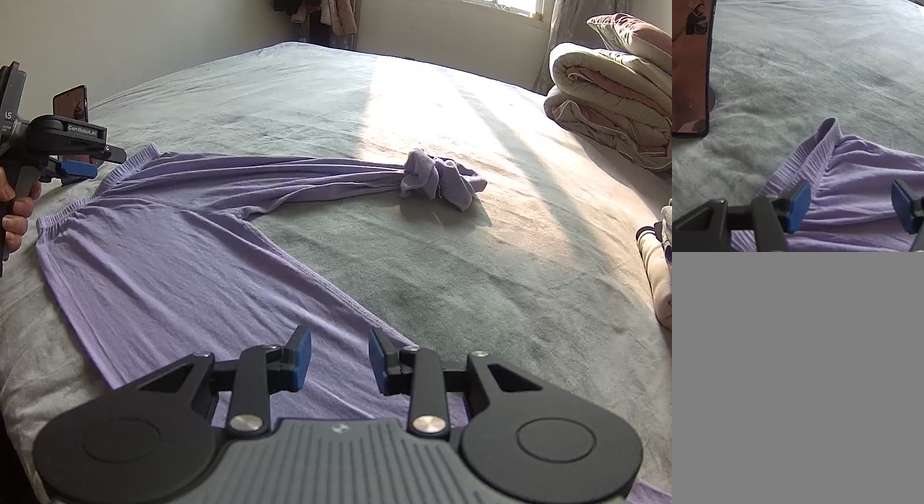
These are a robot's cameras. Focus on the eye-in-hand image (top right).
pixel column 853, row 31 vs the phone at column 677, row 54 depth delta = 33.7 cm
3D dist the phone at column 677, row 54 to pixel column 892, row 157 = 23.9 cm
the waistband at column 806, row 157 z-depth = 22.9 cm
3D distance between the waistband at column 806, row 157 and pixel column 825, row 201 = 4.8 cm
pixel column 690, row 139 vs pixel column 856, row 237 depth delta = 7.1 cm
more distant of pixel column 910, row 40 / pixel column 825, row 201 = pixel column 910, row 40
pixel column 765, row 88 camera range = 32.0 cm
